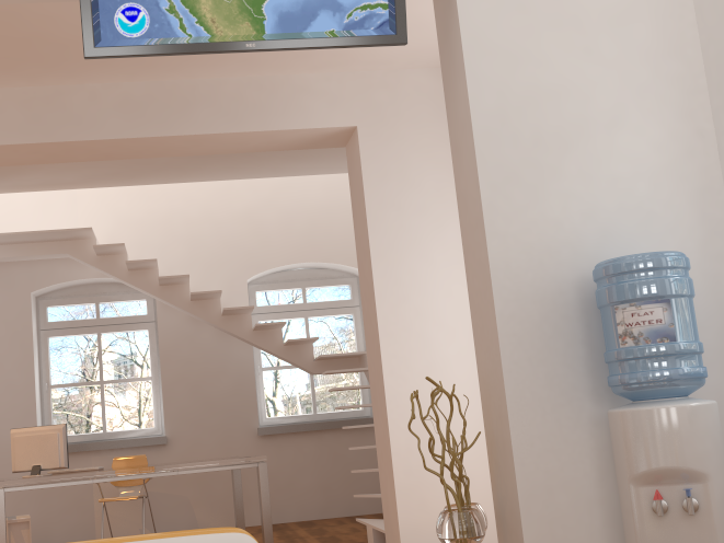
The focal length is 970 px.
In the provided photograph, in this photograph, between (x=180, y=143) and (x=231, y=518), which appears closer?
(x=180, y=143)

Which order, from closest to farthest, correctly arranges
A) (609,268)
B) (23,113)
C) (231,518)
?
(609,268) < (23,113) < (231,518)

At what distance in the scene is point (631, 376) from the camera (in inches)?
152

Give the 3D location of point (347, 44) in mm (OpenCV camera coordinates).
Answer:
(-63, -981, 4203)

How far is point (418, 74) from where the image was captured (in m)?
6.96

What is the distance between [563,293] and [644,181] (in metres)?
0.65

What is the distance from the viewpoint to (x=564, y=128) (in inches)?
173

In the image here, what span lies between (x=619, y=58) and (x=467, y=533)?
2.22 m

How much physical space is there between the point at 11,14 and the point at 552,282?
3.37m

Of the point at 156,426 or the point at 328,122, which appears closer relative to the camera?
the point at 328,122

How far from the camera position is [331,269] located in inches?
434

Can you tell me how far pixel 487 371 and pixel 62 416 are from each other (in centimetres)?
878

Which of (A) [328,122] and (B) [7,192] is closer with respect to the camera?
(A) [328,122]

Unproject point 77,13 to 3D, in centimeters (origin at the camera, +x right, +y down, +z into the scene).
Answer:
(-163, -148, 546)

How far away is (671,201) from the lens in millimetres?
4416

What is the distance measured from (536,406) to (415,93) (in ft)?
11.0

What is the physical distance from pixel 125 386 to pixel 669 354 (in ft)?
30.6

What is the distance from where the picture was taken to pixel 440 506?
21.2 feet

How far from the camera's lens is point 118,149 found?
673 cm

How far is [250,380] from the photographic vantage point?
10288 millimetres

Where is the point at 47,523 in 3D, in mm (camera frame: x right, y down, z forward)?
(-3196, 2571, 9674)

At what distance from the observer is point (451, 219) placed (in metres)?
6.82

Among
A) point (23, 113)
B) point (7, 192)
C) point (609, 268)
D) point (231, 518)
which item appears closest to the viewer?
point (609, 268)
